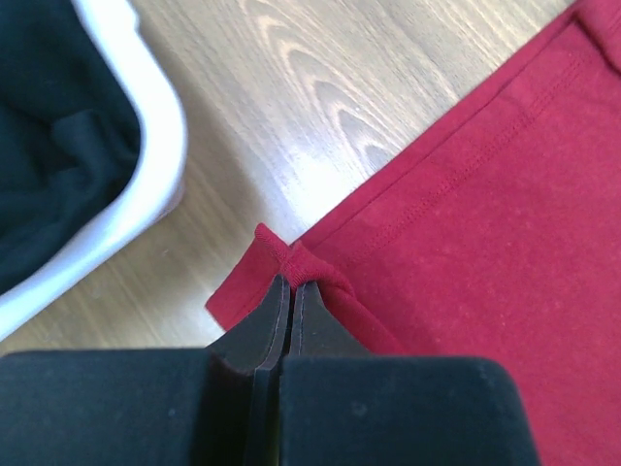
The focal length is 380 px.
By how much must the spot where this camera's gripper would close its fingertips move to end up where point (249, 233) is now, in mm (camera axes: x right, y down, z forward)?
(-32, -21, 81)

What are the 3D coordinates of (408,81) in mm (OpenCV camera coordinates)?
(58, -94, 227)

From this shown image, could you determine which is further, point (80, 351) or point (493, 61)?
point (493, 61)

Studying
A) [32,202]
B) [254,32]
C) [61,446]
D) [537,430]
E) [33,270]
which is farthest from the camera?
[254,32]

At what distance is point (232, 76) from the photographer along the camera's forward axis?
0.237m

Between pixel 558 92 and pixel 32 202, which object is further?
pixel 558 92

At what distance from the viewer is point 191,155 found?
0.236m

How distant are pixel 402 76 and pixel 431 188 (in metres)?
0.071

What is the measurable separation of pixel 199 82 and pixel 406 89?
0.128 metres

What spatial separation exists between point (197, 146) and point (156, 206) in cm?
11.8

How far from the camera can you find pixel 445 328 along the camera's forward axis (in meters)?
0.214

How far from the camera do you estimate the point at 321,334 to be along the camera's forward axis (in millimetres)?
88

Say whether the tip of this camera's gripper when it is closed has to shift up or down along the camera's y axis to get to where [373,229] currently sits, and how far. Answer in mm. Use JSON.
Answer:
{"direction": "up", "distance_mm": 23}

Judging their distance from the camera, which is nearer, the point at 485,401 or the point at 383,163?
the point at 485,401

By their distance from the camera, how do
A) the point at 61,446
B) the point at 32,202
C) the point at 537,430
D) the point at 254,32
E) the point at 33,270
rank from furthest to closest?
the point at 254,32 > the point at 537,430 > the point at 32,202 > the point at 33,270 > the point at 61,446

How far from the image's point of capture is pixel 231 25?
23.9 cm

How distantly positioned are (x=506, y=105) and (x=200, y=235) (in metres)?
0.197

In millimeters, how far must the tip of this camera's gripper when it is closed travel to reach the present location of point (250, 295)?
80

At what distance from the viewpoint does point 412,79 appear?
0.227 meters

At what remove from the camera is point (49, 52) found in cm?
13.2

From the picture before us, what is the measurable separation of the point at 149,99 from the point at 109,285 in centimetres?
14.9

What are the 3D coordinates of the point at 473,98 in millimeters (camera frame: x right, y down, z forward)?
(94, -82, 221)

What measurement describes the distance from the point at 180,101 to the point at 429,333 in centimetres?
20.6

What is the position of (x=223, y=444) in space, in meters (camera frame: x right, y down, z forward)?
(-0.011, 0.025, 0.045)

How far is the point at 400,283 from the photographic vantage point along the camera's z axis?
0.716ft

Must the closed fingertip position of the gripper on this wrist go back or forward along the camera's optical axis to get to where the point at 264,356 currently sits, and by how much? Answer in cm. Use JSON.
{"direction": "back", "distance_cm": 7.6}

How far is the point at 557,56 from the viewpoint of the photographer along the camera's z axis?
218 millimetres
